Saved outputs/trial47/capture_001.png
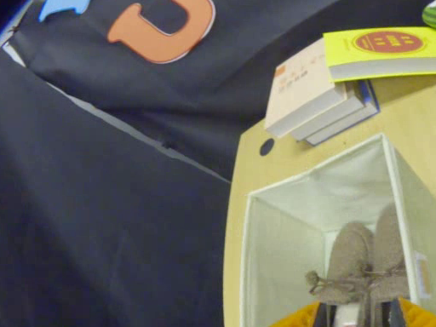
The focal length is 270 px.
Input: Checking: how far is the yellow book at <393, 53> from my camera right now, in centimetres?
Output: 36.1 centimeters.
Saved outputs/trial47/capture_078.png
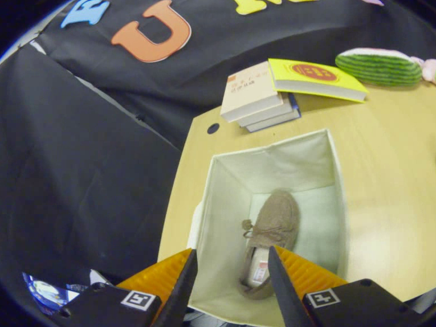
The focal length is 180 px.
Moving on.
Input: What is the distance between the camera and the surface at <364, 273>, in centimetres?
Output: 16.8 centimeters.
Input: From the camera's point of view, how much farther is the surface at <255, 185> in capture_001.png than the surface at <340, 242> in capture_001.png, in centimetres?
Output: 36.1 centimeters.
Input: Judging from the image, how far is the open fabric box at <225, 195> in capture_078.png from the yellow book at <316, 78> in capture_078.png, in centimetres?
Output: 39.6 centimeters.
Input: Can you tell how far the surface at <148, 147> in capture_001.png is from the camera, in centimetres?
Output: 104.9 centimeters.
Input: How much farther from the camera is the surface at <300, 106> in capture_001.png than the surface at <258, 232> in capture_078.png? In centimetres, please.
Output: 16.0 centimeters.
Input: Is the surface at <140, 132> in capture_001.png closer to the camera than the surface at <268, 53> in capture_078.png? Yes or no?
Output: No.
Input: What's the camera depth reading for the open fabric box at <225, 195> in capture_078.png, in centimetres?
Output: 31.3 centimeters.
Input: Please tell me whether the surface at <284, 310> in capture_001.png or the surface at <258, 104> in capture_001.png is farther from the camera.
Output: The surface at <258, 104> in capture_001.png.
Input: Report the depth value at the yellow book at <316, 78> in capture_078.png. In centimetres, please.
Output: 36.7 centimeters.
